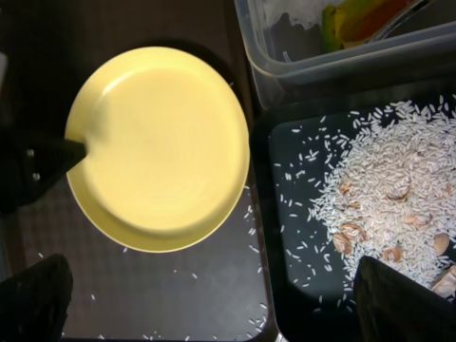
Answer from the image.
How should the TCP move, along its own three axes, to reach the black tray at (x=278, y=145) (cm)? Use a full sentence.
In the gripper's frame, the offset from the fingertips to the black tray at (x=278, y=145) is 5.9 cm right, 2.0 cm down and 17.8 cm forward.

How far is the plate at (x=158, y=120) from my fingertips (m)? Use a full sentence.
The gap from the gripper tips to the plate at (x=158, y=120) is around 0.219 m.

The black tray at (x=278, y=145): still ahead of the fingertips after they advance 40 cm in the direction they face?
No

